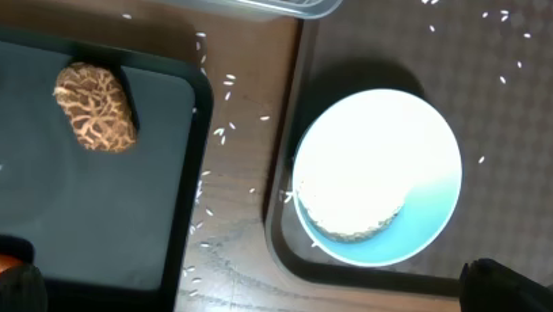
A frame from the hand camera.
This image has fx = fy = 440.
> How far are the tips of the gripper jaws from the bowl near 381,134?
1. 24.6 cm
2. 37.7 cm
1. 24.6 cm
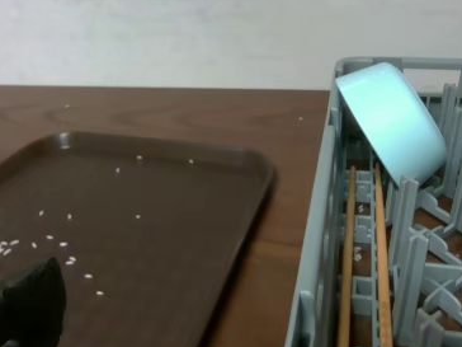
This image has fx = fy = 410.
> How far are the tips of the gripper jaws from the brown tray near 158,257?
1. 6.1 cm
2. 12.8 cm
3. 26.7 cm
3. 26.7 cm
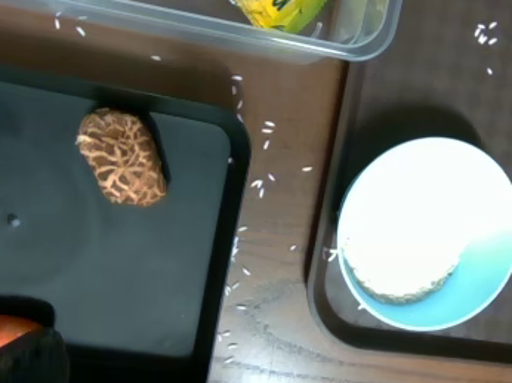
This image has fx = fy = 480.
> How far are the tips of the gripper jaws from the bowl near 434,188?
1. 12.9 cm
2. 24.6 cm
2. 24.6 cm
